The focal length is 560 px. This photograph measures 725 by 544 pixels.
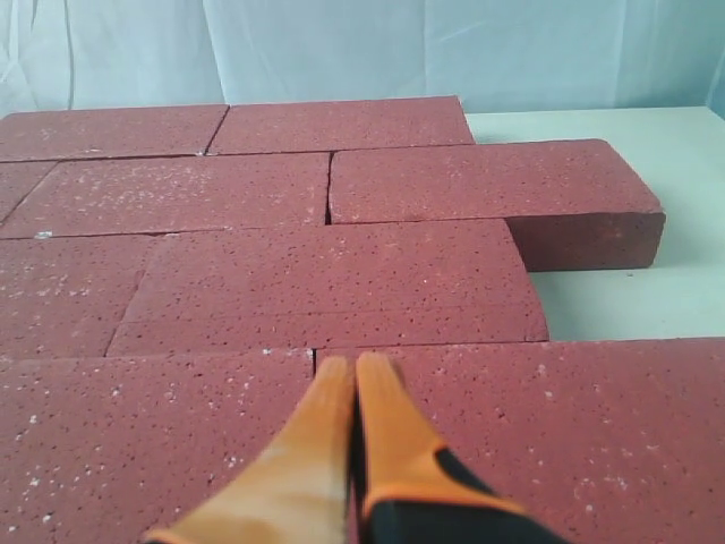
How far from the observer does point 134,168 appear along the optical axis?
0.479 metres

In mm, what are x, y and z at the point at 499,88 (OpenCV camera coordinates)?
(168, -195, 684)

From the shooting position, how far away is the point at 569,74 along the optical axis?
669mm

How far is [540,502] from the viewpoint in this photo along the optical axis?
8.85 inches

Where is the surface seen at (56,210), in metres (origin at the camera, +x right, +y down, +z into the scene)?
(-0.230, -0.029, 0.426)

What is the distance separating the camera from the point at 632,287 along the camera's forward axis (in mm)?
404

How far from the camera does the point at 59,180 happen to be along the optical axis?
1.524 ft

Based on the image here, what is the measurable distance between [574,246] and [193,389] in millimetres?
281

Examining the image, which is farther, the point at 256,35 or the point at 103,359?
the point at 256,35

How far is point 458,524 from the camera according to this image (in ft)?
0.205

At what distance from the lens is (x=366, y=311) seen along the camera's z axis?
12.56 inches

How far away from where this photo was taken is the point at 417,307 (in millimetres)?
320

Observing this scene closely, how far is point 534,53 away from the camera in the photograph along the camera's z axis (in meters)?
0.657

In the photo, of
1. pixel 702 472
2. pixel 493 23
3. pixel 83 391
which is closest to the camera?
pixel 702 472

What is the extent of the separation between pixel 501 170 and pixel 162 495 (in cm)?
33.2

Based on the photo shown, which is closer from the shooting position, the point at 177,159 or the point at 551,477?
the point at 551,477

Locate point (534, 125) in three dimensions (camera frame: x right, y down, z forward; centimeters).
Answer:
(19.8, -14.1, 64.1)

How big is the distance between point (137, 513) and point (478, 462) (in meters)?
0.141

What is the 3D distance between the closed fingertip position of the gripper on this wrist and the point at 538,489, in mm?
147

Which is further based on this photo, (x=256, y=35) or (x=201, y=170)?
(x=256, y=35)

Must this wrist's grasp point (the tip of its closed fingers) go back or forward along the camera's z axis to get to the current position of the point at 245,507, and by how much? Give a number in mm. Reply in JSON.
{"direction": "back", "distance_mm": 55}

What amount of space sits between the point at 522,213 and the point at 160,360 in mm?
255

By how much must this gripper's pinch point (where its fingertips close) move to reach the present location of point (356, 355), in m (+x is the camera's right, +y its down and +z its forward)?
(-0.002, 0.024, 0.172)

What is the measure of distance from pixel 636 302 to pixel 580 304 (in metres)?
0.038

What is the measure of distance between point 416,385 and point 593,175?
0.255 m

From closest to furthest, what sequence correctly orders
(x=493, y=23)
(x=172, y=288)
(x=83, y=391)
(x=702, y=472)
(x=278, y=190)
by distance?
1. (x=702, y=472)
2. (x=83, y=391)
3. (x=172, y=288)
4. (x=278, y=190)
5. (x=493, y=23)

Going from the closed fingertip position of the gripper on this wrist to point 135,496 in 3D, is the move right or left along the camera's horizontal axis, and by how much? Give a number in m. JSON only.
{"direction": "left", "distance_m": 0.092}
